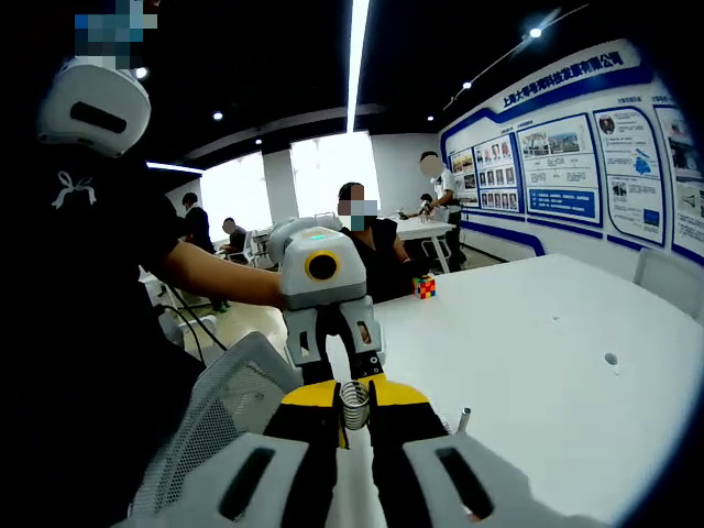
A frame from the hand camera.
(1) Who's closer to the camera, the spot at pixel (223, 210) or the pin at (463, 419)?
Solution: Should be the pin at (463, 419).
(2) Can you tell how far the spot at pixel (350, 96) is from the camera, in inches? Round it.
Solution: Around 96 inches.
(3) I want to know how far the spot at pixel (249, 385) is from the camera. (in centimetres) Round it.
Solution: Depth: 29 centimetres.
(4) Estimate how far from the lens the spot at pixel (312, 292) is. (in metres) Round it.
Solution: 0.20 metres from the camera.
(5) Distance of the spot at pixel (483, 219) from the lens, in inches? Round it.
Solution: Roughly 134 inches from the viewpoint.
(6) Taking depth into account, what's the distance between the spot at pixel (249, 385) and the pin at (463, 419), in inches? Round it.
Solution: Looks like 12 inches.
